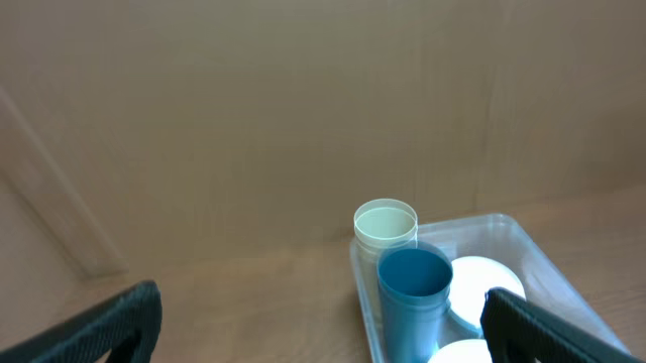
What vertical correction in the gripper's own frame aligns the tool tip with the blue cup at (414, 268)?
Move 228 millimeters down.

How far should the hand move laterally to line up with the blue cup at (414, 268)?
122 millimeters to the right or so.

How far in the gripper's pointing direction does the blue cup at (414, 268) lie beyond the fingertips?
278 millimeters more.

